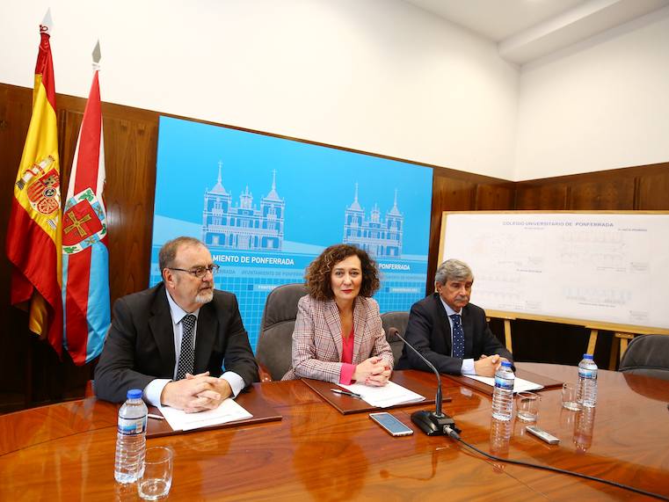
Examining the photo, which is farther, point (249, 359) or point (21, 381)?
point (21, 381)

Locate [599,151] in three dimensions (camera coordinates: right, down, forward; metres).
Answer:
(2.65, -1.00, 4.32)

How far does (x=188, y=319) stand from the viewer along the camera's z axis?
5.73ft

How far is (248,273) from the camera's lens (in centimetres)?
338

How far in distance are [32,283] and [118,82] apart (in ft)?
5.07

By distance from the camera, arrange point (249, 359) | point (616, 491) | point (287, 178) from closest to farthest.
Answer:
1. point (616, 491)
2. point (249, 359)
3. point (287, 178)

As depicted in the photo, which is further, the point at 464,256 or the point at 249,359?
the point at 464,256

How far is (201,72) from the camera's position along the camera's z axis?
319 centimetres

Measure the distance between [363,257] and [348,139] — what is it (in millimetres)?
1977

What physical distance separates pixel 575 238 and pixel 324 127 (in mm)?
2387

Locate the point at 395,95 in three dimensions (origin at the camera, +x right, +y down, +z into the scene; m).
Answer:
(0.60, -1.55, 4.17)

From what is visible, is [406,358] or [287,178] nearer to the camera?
[406,358]

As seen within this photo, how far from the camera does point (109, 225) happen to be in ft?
9.35

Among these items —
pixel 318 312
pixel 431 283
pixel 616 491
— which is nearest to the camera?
pixel 616 491

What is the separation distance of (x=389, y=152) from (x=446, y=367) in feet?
8.74

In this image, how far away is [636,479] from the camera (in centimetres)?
114

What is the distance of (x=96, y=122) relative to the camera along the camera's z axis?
2.50m

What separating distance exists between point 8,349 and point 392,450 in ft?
8.79

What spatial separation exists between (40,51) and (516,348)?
486 cm

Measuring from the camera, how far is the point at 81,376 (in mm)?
2790

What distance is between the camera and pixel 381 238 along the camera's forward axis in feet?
13.4

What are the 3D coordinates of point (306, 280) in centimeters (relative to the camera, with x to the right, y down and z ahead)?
(-15, 16, 216)

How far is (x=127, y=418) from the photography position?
96cm
